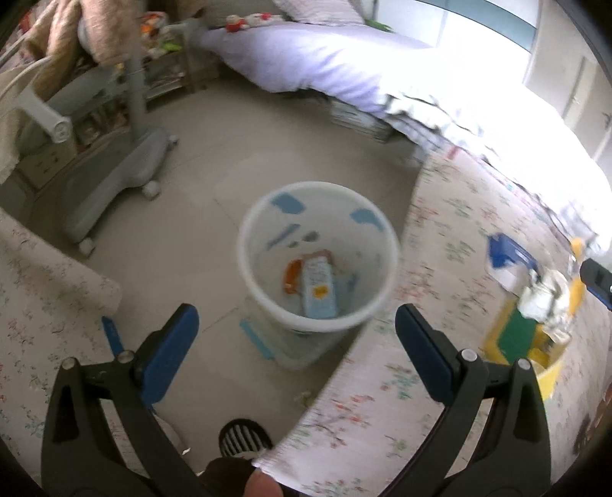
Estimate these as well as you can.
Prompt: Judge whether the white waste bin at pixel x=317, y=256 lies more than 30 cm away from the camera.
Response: Yes.

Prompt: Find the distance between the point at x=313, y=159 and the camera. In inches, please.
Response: Around 31.5 in.

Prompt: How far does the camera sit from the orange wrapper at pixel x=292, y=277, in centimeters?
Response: Around 40.9 cm.

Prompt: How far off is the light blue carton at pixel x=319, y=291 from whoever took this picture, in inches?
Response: Around 14.8 in.

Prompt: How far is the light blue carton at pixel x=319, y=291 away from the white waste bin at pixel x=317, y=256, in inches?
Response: Around 2.4 in.

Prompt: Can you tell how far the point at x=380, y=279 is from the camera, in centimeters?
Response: Around 26.8 cm.

